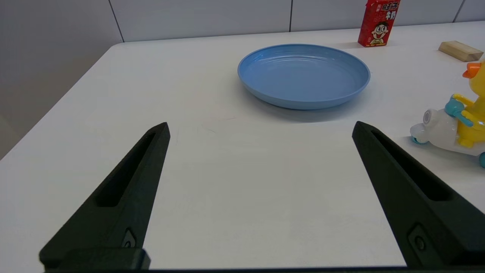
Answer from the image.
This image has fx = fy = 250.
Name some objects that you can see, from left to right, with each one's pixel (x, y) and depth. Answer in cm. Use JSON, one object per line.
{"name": "blue plate", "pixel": [298, 76], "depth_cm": 39.9}
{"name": "red milk carton", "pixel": [379, 15], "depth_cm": 46.5}
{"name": "wooden block", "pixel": [463, 52], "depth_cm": 43.0}

